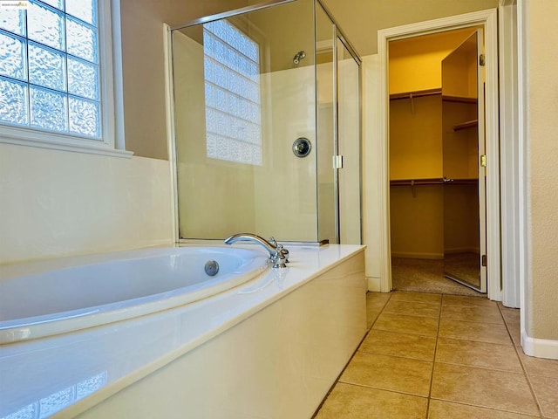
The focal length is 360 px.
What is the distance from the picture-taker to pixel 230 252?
1.66 meters

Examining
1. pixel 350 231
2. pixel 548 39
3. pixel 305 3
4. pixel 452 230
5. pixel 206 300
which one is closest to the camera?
pixel 206 300

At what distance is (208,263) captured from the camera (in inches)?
66.7

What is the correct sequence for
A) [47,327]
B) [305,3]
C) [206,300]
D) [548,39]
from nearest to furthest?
[47,327] → [206,300] → [548,39] → [305,3]

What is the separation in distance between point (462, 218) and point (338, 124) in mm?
2214

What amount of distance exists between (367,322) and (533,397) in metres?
0.91

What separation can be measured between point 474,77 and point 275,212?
79.2 inches

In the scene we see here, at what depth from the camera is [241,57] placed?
2.66 meters

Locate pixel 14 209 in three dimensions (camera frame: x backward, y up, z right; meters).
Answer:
(-1.38, 0.00, -1.03)

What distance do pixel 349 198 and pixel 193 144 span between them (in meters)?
1.17

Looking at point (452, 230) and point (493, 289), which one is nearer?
point (493, 289)

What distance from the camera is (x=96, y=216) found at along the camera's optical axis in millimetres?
1691

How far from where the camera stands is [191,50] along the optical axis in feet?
7.72

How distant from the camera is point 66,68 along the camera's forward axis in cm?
165

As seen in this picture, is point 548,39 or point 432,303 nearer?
point 548,39

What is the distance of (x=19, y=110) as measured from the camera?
4.75 feet

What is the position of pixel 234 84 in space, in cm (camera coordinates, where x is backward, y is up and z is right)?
(-264, 93, -33)

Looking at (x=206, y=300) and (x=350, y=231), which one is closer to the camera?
(x=206, y=300)

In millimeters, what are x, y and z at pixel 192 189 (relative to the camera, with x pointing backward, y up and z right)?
(-2359, 130, -576)

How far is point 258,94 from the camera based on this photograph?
2738 mm

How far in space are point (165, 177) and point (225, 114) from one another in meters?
0.71

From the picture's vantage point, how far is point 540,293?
5.04ft

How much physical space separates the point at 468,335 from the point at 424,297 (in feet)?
2.43
